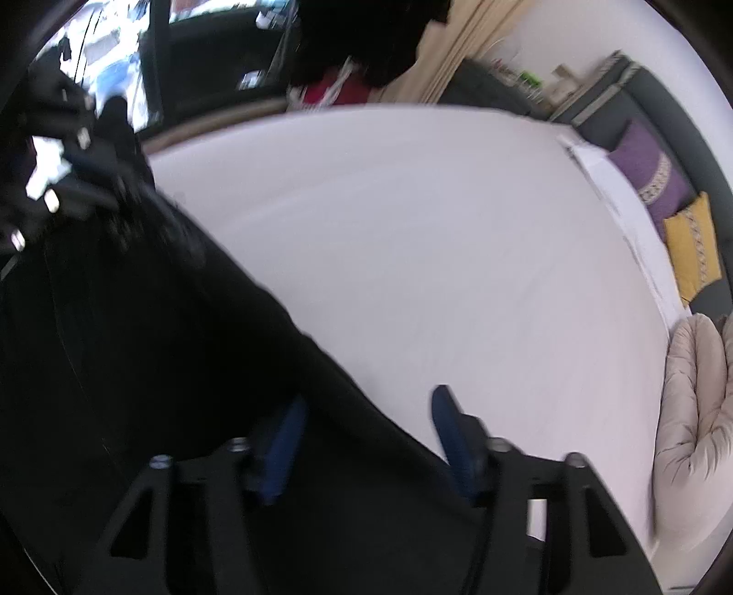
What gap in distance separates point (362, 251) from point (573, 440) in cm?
38.3

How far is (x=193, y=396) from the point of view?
168 millimetres

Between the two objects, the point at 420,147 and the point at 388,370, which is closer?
the point at 388,370

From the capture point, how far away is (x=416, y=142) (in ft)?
1.219

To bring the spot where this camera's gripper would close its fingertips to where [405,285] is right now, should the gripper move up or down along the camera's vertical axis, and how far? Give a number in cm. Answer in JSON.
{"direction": "up", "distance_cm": 6.7}

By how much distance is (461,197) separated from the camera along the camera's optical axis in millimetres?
357

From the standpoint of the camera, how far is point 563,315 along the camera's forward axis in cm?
35.8

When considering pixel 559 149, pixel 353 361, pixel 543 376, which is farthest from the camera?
pixel 559 149

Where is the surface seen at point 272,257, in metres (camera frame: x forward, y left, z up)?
(0.244, 0.086, 0.054)

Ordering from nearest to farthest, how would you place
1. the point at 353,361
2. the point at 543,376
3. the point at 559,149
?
the point at 353,361
the point at 543,376
the point at 559,149

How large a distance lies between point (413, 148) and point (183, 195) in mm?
316

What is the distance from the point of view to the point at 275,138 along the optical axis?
0.292 metres

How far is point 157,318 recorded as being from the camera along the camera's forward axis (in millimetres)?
172

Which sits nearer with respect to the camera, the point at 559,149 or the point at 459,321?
the point at 459,321

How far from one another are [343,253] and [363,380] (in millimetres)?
120

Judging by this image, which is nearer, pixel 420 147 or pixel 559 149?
pixel 420 147

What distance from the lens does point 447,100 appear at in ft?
4.115

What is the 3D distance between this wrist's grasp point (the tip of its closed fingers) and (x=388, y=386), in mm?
114

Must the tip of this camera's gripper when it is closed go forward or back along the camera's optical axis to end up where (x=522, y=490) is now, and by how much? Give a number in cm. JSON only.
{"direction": "back", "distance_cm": 7.4}

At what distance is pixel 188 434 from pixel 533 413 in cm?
35.1

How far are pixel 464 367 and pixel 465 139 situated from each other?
1.380 ft

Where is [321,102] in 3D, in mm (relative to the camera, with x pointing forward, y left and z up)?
(852, 176, 828)

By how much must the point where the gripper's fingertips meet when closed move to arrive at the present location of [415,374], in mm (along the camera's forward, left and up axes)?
(122, -43, -16)

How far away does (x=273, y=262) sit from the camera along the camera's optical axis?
0.243 m

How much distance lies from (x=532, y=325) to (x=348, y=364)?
0.820 feet

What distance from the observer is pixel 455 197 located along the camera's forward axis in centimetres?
35.2

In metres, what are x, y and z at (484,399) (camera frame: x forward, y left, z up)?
(0.267, -0.121, -0.085)
